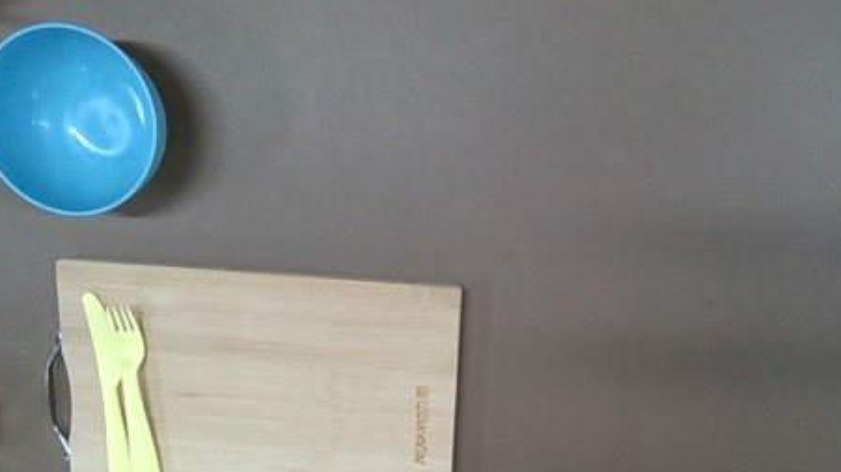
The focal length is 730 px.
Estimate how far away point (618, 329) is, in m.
0.59
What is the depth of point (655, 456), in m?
0.61
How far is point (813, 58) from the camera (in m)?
0.54
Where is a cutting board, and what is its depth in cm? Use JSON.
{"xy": [301, 390], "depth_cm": 59.9}
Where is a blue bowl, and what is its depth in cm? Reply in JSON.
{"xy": [69, 114], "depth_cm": 55.4}
